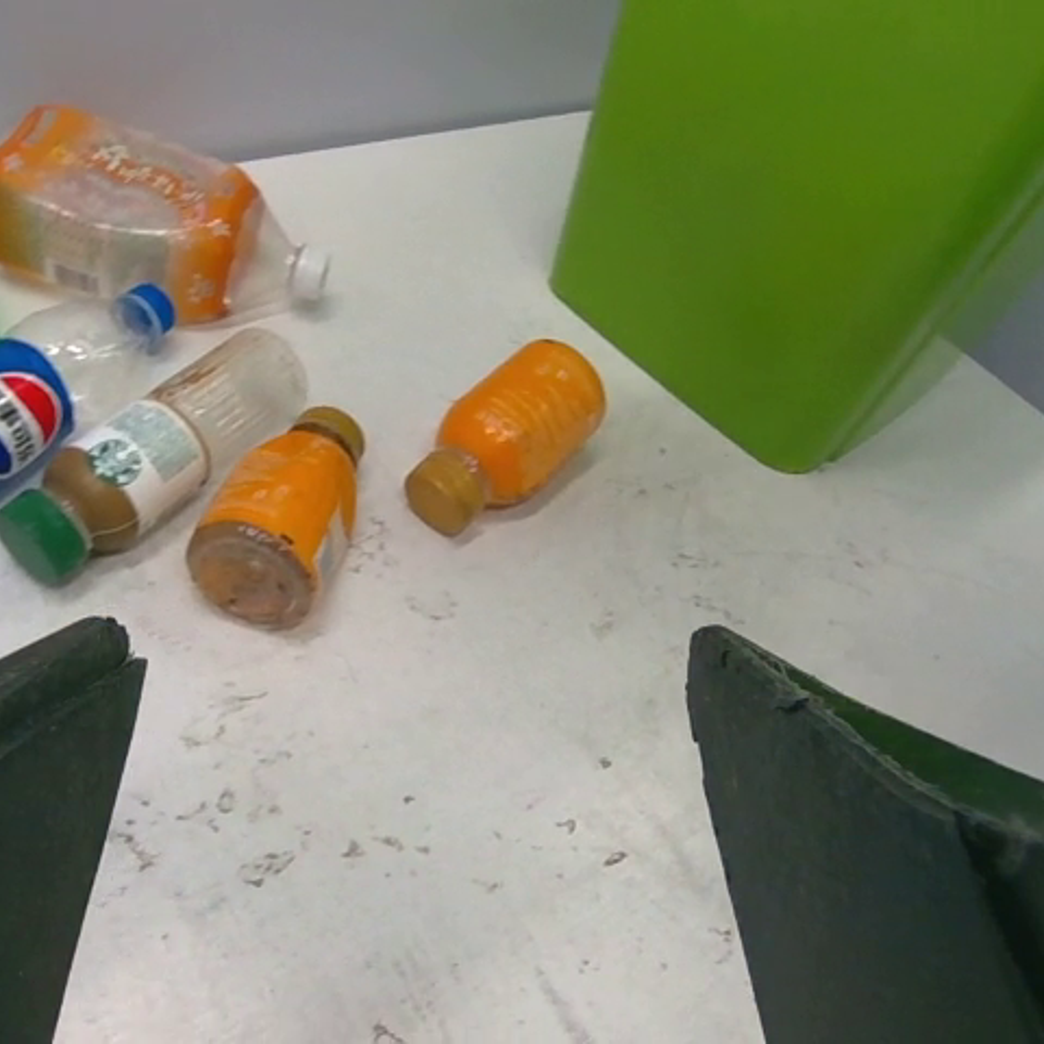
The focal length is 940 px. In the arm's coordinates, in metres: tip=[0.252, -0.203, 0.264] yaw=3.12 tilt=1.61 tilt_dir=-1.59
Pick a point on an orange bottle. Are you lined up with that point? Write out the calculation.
Orange bottle: at (516, 425)
Going straight down, the gripper lands at: (283, 1038)
Gap right in the image ≈ 0.083 m
Gap up in the image ≈ 0.276 m
Image right, in the arm's axes = (cos(yaw), sin(yaw)) = (cos(3.12), sin(3.12)) = (-1.000, 0.022)
Image up, in the arm's axes = (-sin(yaw), cos(yaw)) = (-0.022, -1.000)
Move = gap right × image right + gap up × image up = 0.083 × (-1.000, 0.022) + 0.276 × (-0.022, -1.000) = (-0.089, -0.274) m
Goal = tip + move = (0.252, -0.203) + (-0.089, -0.274) = (0.163, -0.477) m
Length of the move = √((-0.089)² + (-0.274)²) = 0.288 m
Lined up (within 0.02 m)? 0.288 ≥ 0.02, so no
